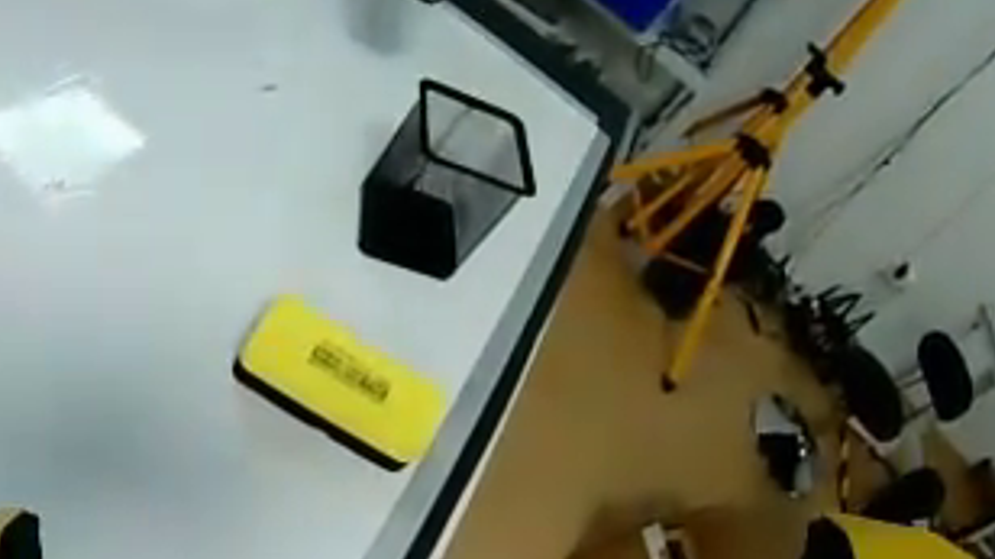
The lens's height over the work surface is 12.5 in.
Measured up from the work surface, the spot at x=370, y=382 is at 1.0 in.
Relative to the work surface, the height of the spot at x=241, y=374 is 0.0 in.
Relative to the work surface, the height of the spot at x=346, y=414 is 0.8 in.
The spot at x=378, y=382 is 1.0 in above the work surface.
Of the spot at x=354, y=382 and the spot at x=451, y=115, the spot at x=354, y=382 is lower.
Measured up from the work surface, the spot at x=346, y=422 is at 0.8 in.
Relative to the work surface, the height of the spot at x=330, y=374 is 1.0 in.
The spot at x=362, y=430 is 0.8 in above the work surface.
